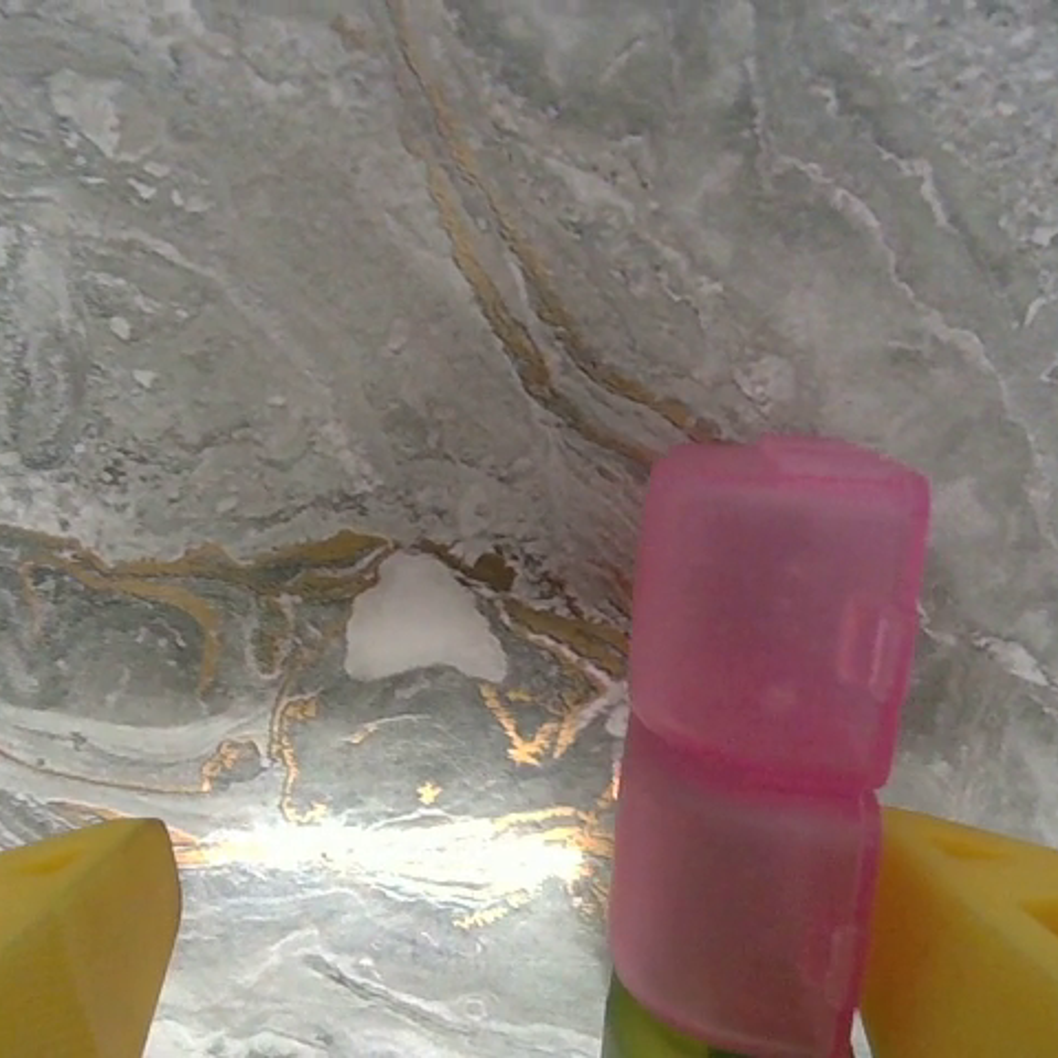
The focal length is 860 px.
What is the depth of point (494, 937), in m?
0.122
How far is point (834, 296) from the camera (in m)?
0.103
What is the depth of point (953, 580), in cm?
10.8
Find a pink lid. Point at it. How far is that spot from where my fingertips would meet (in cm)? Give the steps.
Where the fingertips would meet: pixel (504, 855), depth ≈ 9.3 cm
Pink lid: pixel (783, 545), depth ≈ 7.5 cm
Forward = object depth − fingertip depth = 7.5 − 9.3 = -1.8 cm
Right of the fingertips ≈ 2.4 cm
Down from the fingertips ≈ -3.4 cm
Total distance = √(forward² + right² + down²) = √((-1.8)² + 2.4² + (-3.4)²) = 4.5 cm
